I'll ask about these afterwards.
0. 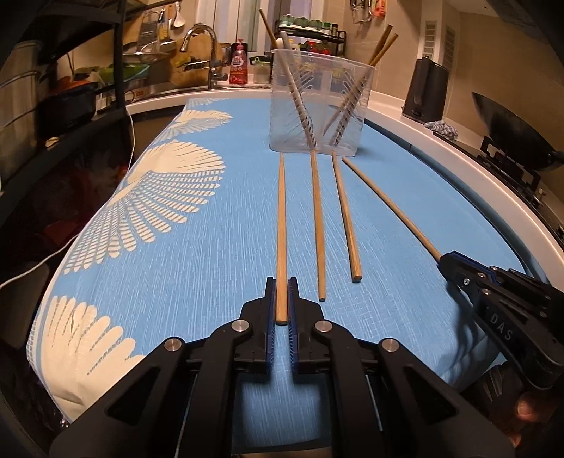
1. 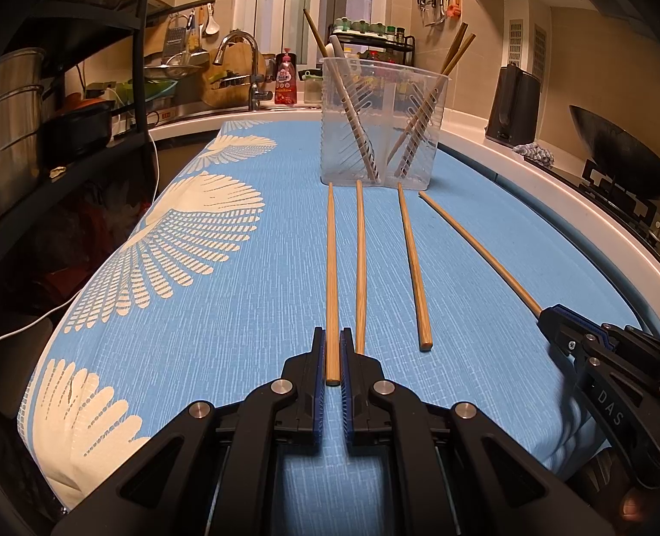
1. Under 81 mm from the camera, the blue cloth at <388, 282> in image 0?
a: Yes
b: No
b: No
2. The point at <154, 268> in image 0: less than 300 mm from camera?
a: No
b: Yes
b: Yes
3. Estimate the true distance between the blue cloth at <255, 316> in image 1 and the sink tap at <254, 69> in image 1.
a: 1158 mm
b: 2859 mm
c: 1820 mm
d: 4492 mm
a: 1158 mm
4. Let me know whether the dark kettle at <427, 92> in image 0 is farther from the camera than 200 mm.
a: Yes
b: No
a: Yes
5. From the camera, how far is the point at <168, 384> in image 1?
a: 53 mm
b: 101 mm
b: 101 mm
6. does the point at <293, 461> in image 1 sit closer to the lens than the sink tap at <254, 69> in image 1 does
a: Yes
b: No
a: Yes
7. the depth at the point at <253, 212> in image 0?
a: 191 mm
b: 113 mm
a: 191 mm
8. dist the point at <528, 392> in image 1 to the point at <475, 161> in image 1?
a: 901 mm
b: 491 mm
b: 491 mm
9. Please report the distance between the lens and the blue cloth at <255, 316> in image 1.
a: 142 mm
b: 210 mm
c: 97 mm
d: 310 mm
a: 142 mm
